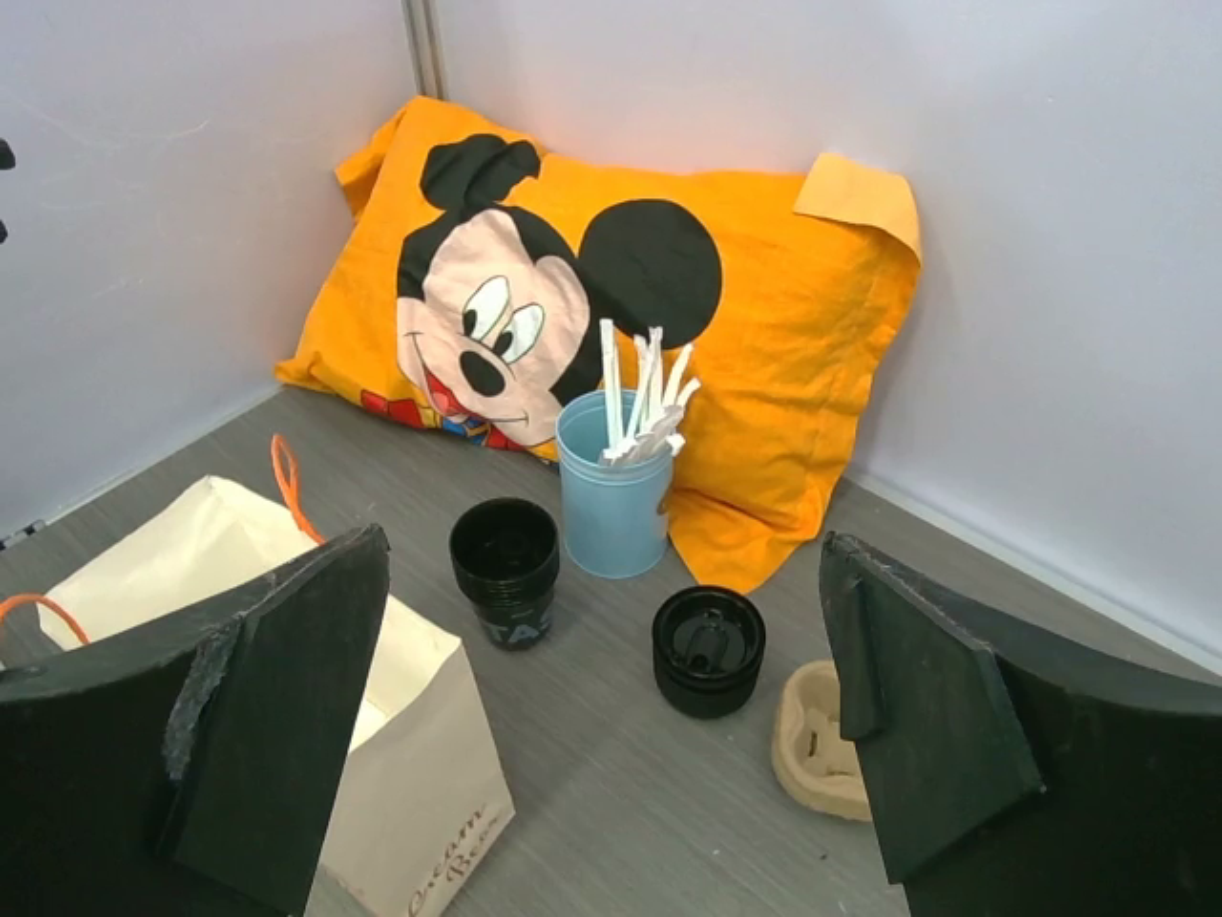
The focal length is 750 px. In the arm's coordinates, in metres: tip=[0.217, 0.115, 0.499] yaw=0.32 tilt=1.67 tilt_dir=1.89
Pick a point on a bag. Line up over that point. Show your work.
Bag: pixel (422, 801)
Going straight down, the gripper lands: below the picture
Offset right in the picture ≈ -0.108 m
Offset up in the picture ≈ 0.073 m
Picture right, in the arm's axes = (cos(yaw), sin(yaw)) = (cos(0.32), sin(0.32)) = (0.949, 0.315)
Picture up, in the arm's axes = (-sin(yaw), cos(yaw)) = (-0.315, 0.949)
Move = offset right × picture right + offset up × picture up = -0.108 × (0.949, 0.315) + 0.073 × (-0.315, 0.949) = (-0.125, 0.035) m
Target = tip + move = (0.217, 0.115) + (-0.125, 0.035) = (0.092, 0.150) m
Length of the move = √((-0.125)² + 0.035²) = 0.130 m
Lined up before the move (within 0.02 m)? 0.130 ≥ 0.02, so no
